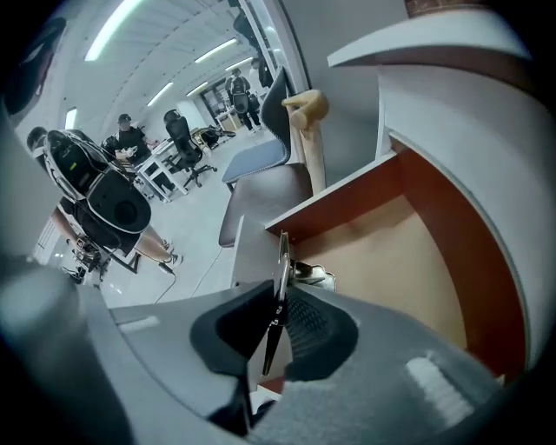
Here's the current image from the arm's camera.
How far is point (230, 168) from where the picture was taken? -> 74.2 cm
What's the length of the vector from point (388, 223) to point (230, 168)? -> 79.2 cm
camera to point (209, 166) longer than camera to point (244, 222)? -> yes
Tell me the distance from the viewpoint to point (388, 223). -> 18.8 cm
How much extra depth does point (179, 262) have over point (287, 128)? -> 57.6 cm
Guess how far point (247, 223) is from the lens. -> 25.1 cm
